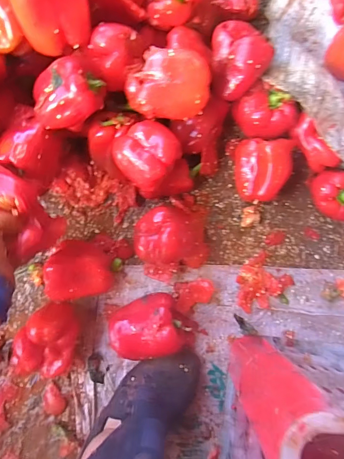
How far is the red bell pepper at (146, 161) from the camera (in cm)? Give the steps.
Endpoints: (116, 136), (164, 179)
Actual size ~ 9.5 cm
Size in pixels = sqrt((164 - 116)**2 + (179 - 136)**2) = 64 px
Focal length ~ 360 px
Depth = focal length * actual size / size in pixels = 360 * 9.5 / 64 = 53.4 cm
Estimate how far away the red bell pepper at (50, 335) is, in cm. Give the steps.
Endpoints: (47, 302), (47, 378)
Actual size ~ 11.1 cm
Size in pixels = 378 - 302 = 76 px
Depth = focal length * actual size / size in pixels = 360 * 11.1 / 76 = 52.6 cm
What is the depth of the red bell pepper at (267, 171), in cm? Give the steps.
Endpoints: (256, 138), (256, 203)
Actual size ~ 10.3 cm
Size in pixels = 203 - 138 = 65 px
Depth = focal length * actual size / size in pixels = 360 * 10.3 / 65 = 57.0 cm
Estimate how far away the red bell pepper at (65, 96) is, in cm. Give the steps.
Endpoints: (69, 55), (69, 129)
Actual size ~ 9.8 cm
Size in pixels = 129 - 55 = 74 px
Depth = focal length * actual size / size in pixels = 360 * 9.8 / 74 = 47.7 cm
